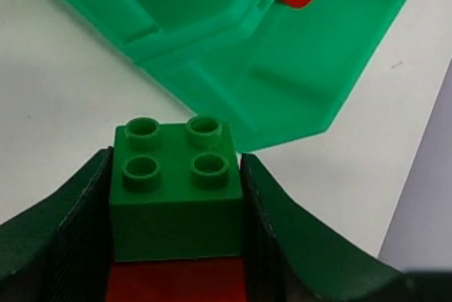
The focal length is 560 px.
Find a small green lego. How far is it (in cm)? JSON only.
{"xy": [176, 182], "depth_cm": 13.1}
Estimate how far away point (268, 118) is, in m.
0.371
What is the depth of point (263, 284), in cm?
9.0
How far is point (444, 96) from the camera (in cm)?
66.9
